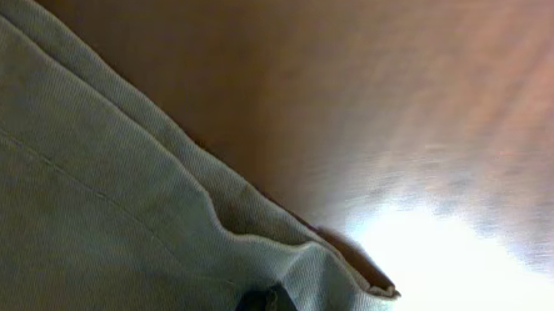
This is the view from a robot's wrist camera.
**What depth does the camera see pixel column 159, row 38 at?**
About 8.3 centimeters from the camera.

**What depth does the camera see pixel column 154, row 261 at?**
About 9.2 centimeters from the camera.

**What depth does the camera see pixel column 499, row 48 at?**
About 8.8 centimeters from the camera.

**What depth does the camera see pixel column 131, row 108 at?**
About 8.3 centimeters from the camera.

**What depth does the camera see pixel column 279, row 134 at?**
About 8.8 centimeters from the camera.

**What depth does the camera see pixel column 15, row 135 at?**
About 8.4 centimeters from the camera.

